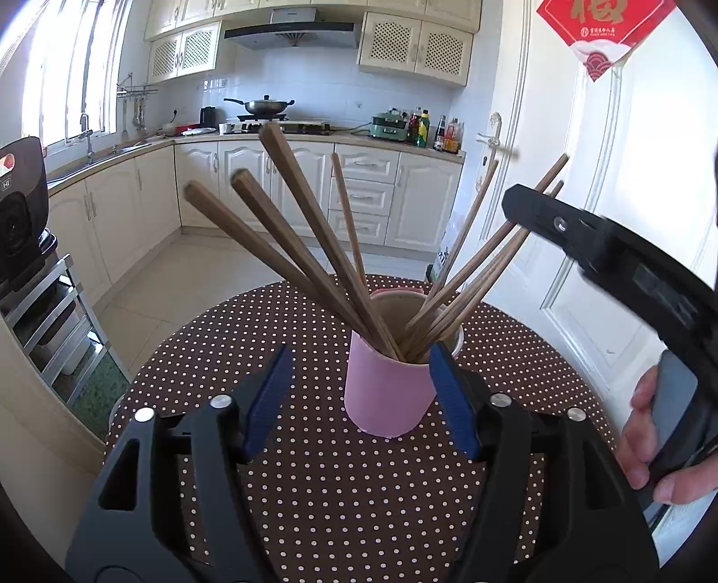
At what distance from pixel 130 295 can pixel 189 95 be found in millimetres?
1768

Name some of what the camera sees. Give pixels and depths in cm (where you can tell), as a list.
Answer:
- pink cup [388,399]: 18.4 cm
- metal rack [49,323]
- brown polka-dot cloth [341,493]: 16.9 cm
- white door [628,157]

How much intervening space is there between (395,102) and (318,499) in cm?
222.6

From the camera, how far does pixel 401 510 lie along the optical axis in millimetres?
159

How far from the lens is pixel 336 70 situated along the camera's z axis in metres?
1.658

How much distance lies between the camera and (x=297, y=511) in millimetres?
150

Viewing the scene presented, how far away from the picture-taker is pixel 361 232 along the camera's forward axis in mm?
1856

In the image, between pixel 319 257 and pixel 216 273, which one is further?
pixel 319 257

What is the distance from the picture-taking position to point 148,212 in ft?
4.539

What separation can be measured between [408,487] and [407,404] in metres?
0.081

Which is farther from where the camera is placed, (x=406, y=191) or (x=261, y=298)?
(x=406, y=191)

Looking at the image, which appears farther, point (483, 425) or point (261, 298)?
point (261, 298)

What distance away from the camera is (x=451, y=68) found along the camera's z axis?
1.419 metres

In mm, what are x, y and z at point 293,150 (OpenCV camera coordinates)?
(-421, -781, 1552)

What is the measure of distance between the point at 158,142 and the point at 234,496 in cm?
213.4

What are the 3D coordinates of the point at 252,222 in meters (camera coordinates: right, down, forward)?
(-0.769, -0.384, 1.827)

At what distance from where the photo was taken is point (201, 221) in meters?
1.811

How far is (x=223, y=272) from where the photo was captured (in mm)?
1515
